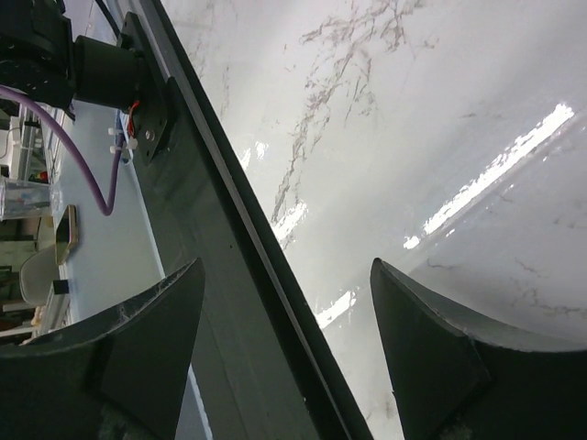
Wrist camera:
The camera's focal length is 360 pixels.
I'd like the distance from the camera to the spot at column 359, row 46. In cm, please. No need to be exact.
18 centimeters.
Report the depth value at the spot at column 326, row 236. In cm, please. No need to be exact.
20 centimeters.
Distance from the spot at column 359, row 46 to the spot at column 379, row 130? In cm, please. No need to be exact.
5 centimeters.
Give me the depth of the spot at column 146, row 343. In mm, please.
90 millimeters.
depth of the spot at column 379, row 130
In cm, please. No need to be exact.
17 centimeters.
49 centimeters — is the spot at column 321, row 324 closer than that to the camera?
Yes.
